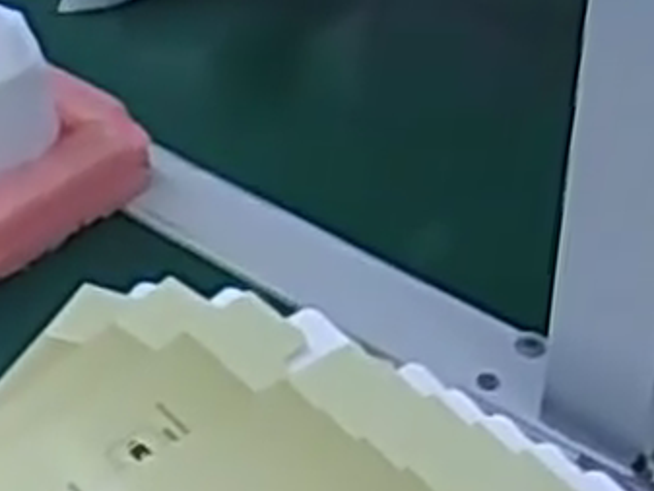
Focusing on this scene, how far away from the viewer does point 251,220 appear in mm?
614

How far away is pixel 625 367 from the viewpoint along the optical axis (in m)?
0.481

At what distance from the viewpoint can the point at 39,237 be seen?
1.916 feet

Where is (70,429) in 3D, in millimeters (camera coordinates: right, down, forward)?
(-80, 58, 473)

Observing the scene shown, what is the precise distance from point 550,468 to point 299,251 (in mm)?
166

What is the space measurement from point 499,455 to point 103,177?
0.693 feet

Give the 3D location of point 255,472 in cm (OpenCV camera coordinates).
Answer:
(-2.2, 6.8, 45.9)

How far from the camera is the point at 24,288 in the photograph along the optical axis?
0.576m

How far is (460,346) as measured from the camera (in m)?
0.552

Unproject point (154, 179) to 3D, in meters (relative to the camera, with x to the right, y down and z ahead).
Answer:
(-0.071, -0.027, 0.627)

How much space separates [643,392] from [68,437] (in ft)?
0.573

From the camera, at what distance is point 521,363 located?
0.542 meters

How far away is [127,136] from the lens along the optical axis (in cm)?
60.9

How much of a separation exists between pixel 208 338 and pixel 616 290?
12.7cm

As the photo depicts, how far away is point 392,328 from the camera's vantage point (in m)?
0.562

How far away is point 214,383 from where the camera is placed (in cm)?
48.8
